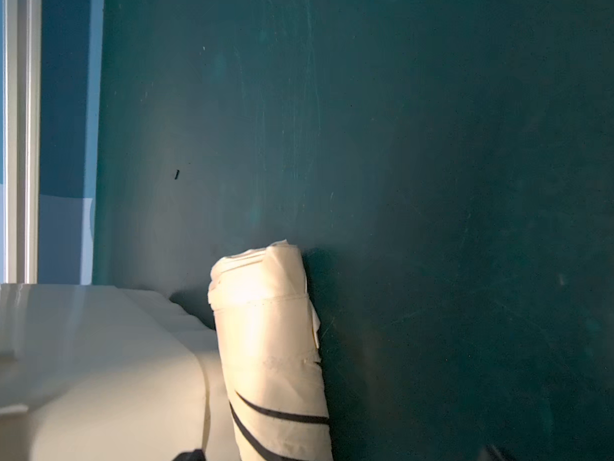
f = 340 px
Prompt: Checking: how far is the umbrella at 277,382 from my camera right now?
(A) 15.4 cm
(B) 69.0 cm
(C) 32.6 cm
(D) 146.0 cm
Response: A

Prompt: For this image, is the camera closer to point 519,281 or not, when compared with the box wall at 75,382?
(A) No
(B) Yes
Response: B

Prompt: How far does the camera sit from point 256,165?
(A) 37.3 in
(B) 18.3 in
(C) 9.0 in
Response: C

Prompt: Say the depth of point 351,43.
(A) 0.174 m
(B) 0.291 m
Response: A

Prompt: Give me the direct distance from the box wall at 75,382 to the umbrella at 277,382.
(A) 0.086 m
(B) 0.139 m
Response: A

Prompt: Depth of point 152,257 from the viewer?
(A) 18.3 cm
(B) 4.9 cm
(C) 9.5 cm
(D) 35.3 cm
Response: D

